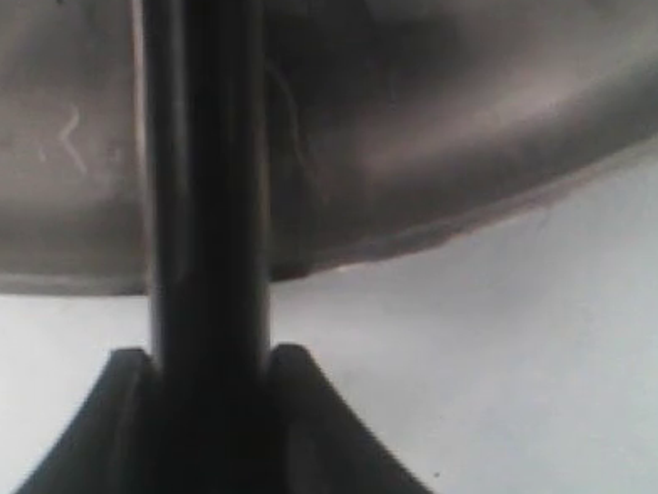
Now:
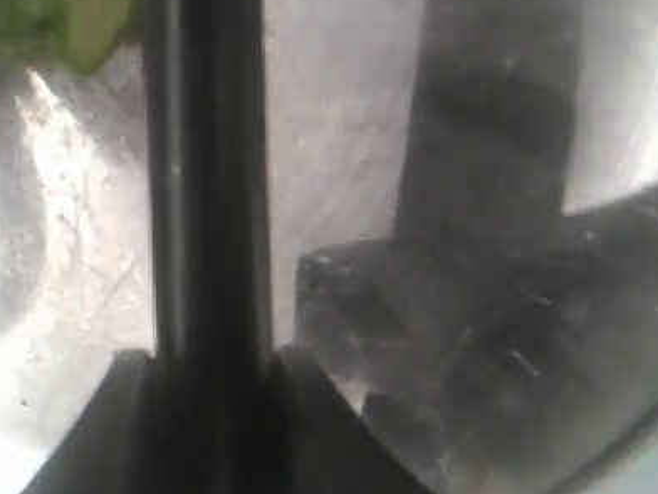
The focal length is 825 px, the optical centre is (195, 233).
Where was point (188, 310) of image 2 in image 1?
moved
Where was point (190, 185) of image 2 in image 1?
moved
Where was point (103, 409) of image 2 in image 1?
moved
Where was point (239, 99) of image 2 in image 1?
moved
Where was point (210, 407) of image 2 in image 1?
on the gripper
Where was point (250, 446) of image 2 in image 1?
on the gripper
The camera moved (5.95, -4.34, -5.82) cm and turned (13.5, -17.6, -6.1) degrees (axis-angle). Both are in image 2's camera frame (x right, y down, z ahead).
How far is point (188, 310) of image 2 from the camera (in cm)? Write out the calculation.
Match in image 1: it moved, so can't triangulate
Estimated depth ≈ 10.5 cm
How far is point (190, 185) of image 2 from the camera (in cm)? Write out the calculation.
Match in image 1: it moved, so can't triangulate
Estimated depth ≈ 10.4 cm
